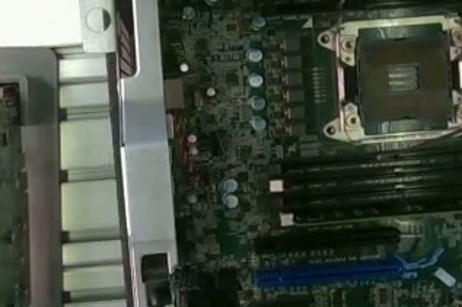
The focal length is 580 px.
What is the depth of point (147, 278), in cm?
20.4
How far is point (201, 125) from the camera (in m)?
0.351
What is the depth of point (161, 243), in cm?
20.4
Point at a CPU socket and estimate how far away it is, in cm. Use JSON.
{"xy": [397, 67], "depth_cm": 35.1}
